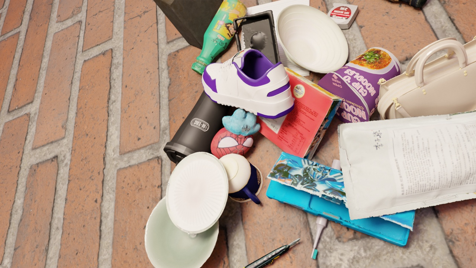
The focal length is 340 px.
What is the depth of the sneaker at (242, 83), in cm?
67.4
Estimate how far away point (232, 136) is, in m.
0.689
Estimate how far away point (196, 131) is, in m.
0.727
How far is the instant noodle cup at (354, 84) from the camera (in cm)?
65.3
